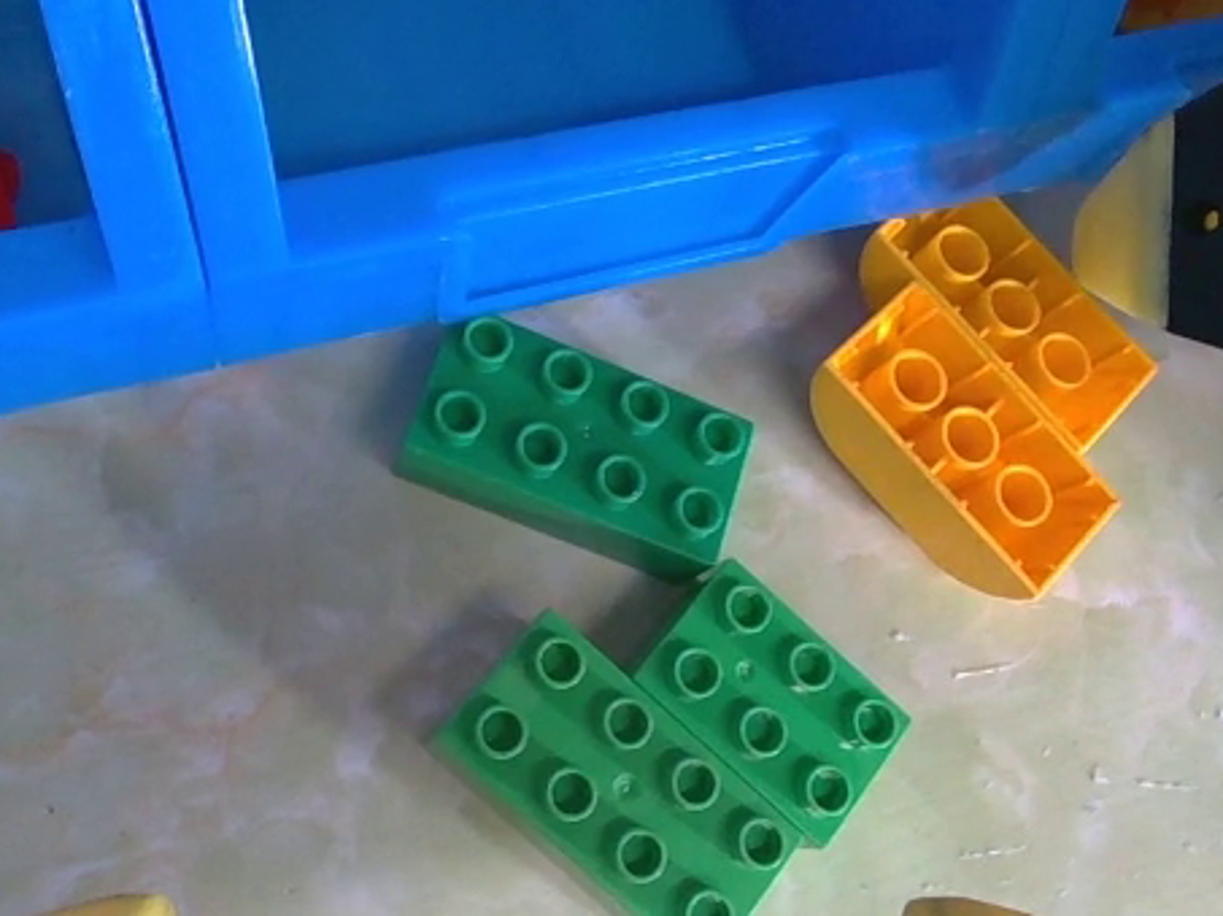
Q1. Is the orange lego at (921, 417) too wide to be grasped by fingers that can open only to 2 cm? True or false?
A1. True.

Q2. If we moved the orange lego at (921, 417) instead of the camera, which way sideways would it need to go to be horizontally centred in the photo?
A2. Left.

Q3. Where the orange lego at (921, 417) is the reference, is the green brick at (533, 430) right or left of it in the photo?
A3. Left.

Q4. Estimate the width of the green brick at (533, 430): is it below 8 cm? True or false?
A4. True.

